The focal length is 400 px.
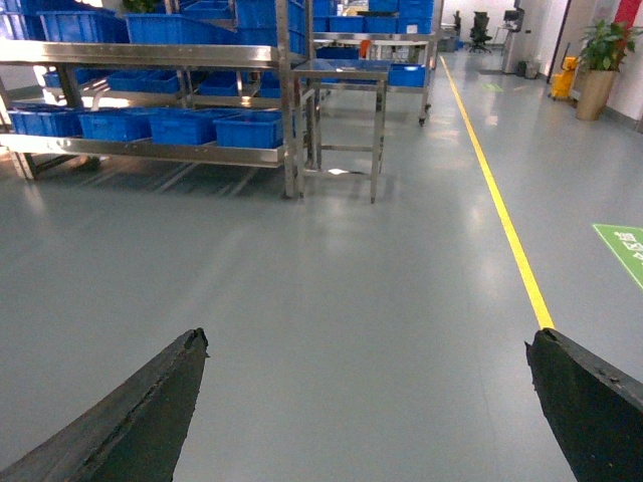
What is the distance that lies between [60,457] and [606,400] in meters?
0.094

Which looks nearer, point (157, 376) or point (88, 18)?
point (157, 376)

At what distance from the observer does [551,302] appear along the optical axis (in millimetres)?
1739

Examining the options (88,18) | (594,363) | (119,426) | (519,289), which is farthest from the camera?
(88,18)

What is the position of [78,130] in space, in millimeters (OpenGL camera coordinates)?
(-1641, 793, -2648)

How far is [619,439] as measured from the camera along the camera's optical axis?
74 millimetres

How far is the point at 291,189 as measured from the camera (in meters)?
2.596

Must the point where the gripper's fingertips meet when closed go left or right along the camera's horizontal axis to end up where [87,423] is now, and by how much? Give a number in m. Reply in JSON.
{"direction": "left", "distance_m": 0.050}

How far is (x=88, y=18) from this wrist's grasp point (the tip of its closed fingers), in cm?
275.7

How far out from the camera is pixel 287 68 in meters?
2.204

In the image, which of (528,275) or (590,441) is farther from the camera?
(528,275)

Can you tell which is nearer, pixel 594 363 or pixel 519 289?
pixel 594 363

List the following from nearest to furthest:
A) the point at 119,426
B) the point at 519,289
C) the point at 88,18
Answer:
the point at 119,426, the point at 519,289, the point at 88,18

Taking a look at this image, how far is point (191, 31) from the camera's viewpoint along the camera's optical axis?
7.329 ft

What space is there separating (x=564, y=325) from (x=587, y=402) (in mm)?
1794

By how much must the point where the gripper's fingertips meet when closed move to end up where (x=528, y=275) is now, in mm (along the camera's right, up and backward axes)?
(943, -99, -1807)

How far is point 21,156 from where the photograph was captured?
2.807m

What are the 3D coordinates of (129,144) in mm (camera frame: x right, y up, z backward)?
(-1228, 656, -2485)

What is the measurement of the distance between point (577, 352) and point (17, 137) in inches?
131.81

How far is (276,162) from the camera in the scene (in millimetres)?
2378

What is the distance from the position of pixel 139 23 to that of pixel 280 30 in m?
0.794

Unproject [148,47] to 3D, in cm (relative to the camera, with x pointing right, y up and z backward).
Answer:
(-96.8, 109.2, -216.3)

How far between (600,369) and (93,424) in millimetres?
99

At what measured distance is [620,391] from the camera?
7.6cm

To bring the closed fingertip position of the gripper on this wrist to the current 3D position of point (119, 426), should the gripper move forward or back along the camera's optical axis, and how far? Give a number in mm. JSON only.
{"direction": "back", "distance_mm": 34}

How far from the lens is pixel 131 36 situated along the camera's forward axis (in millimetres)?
2227

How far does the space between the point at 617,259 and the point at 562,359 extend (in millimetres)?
2421
